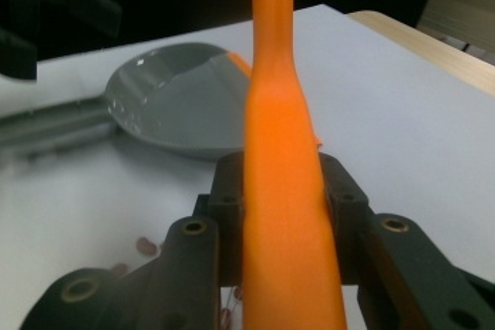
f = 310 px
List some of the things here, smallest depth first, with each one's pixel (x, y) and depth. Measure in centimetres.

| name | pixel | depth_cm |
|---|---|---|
| brown bean | [120, 269] | 18.2 |
| brown bean | [144, 245] | 19.2 |

